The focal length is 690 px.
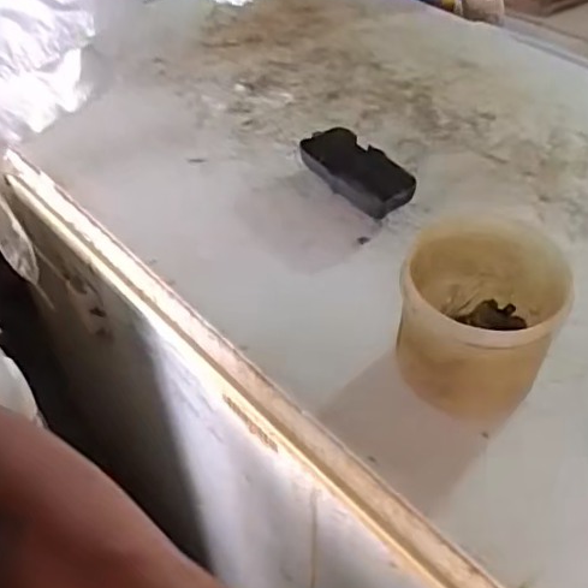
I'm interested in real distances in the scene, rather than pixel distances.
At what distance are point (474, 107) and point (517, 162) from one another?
88mm

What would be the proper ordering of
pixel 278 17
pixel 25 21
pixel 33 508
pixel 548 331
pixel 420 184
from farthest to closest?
pixel 278 17, pixel 420 184, pixel 25 21, pixel 548 331, pixel 33 508

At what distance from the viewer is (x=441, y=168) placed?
62.9 cm

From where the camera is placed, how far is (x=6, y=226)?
602mm

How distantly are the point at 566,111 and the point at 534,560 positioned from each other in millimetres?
472

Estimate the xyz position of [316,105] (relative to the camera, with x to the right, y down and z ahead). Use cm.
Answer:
(2.3, -18.8, 69.1)

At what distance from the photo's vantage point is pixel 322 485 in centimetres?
48.1

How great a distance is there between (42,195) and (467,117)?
418mm

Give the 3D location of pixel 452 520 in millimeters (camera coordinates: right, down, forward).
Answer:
(90, 128, 385)

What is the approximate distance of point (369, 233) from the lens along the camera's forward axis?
0.55 meters

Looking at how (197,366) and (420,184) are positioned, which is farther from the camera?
(420,184)

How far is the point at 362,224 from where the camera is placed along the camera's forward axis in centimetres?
55.4

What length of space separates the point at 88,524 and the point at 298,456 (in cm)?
20.9

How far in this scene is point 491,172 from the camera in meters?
0.62

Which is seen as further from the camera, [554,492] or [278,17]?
[278,17]

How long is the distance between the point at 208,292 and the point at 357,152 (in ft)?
0.60

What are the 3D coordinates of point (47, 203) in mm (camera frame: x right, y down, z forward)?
(-237, -87, 669)

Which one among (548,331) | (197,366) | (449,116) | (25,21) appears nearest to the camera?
(548,331)

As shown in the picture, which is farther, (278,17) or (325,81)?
(278,17)

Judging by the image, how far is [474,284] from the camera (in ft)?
1.50

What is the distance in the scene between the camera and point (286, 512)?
0.58 m

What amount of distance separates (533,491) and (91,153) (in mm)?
494

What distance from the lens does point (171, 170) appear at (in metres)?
0.64
